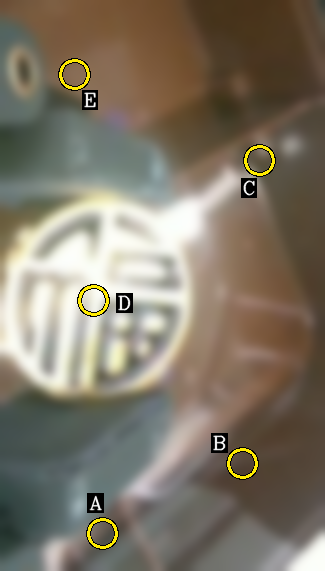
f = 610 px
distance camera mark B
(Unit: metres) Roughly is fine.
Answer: 0.24 metres
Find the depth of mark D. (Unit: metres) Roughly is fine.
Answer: 0.09 metres
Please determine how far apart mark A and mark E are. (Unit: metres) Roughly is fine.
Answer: 0.16 metres
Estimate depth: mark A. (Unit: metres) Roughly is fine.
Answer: 0.23 metres
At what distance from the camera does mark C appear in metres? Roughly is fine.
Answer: 0.23 metres
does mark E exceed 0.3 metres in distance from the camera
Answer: no
